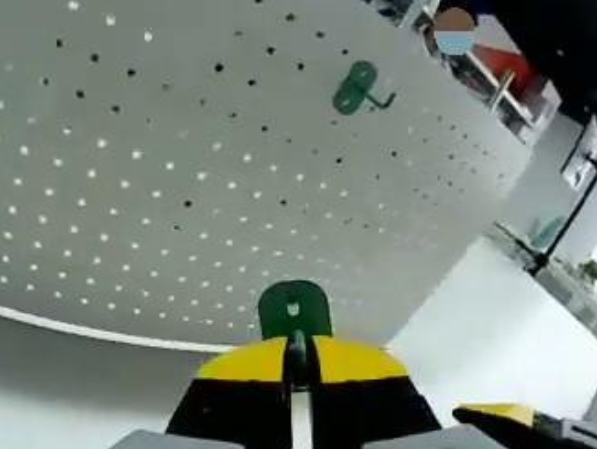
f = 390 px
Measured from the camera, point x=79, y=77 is twenty centimetres away.
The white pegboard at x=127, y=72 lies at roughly twenty-one centimetres from the camera.
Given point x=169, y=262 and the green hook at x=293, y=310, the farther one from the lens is point x=169, y=262.
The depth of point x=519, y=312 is one hundred thirteen centimetres.
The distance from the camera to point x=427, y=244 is forty-six centimetres.
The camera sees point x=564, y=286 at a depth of two hundred seventy-seven centimetres.
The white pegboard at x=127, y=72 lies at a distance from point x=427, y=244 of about thirty-eight centimetres.
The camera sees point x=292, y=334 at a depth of thirteen centimetres.
